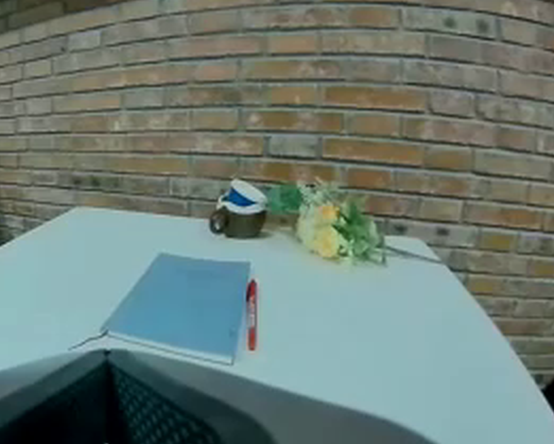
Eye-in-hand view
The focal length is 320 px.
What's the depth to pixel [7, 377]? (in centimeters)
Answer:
That's 6.5 cm.
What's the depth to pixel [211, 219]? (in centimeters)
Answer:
That's 59.6 cm.
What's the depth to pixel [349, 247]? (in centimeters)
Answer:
That's 56.3 cm.
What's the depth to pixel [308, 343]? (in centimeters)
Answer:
That's 37.9 cm.
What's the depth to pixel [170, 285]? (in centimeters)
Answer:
That's 43.4 cm.
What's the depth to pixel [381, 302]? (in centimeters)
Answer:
That's 48.2 cm.
